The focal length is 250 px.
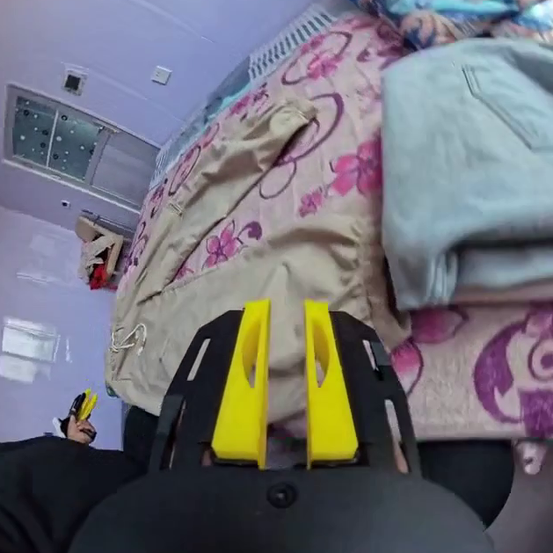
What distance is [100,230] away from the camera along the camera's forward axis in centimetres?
198.8

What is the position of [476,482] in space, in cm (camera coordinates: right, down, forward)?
(16.2, 16.0, 11.2)

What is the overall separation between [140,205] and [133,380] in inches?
71.81

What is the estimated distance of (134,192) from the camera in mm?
1814

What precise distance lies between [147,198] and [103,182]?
94.9cm

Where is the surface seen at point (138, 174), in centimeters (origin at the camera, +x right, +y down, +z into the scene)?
(-104.0, -78.8, 164.9)

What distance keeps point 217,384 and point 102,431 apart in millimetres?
2642

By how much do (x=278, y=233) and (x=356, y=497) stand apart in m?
0.329

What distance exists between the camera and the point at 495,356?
0.141 m

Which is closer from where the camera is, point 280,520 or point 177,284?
point 280,520

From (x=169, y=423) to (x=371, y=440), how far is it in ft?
0.194

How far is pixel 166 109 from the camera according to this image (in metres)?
1.204

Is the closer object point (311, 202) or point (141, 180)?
point (311, 202)

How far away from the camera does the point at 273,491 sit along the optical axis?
1.61 inches

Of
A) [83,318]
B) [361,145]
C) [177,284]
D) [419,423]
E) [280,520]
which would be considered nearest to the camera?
[280,520]

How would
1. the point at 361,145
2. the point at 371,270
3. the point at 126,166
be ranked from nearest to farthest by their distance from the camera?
the point at 371,270
the point at 361,145
the point at 126,166

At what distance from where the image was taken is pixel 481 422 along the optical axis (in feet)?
0.427

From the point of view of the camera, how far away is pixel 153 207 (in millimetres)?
999

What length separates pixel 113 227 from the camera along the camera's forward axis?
2046mm

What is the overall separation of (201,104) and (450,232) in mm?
1455

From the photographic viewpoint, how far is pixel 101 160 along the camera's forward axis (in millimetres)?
1469

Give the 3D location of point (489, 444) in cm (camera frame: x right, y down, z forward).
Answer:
(17.0, 12.9, 12.1)
